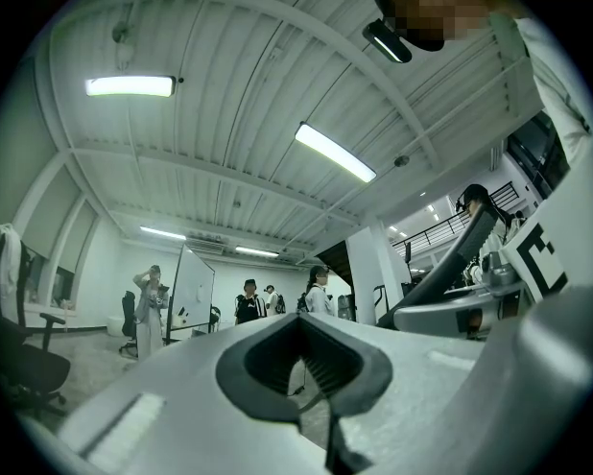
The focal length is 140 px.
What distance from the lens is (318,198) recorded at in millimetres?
2498

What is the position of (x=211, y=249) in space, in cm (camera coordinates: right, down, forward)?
(-226.4, 30.1, 353.1)

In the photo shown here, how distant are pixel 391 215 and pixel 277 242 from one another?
106.00 inches

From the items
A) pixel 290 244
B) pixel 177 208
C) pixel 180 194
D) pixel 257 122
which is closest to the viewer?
pixel 257 122

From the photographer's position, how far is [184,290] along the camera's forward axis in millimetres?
1219

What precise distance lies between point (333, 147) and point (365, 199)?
151.4cm

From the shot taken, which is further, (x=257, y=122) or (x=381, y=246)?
(x=381, y=246)

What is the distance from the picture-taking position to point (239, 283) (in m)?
3.995

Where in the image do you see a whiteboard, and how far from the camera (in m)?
(191,295), 1.351 m

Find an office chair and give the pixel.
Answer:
[22,360]

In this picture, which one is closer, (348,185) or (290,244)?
(348,185)

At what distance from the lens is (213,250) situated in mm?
3551

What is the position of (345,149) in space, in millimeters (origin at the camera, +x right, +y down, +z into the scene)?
(524, -943, 1365)

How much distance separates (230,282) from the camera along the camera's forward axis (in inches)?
153.00

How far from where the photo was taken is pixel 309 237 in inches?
150.50

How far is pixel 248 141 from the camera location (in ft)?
4.986

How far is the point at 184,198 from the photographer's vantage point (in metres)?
2.193

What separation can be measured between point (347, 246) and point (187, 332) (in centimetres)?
448.0

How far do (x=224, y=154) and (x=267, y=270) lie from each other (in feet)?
12.019
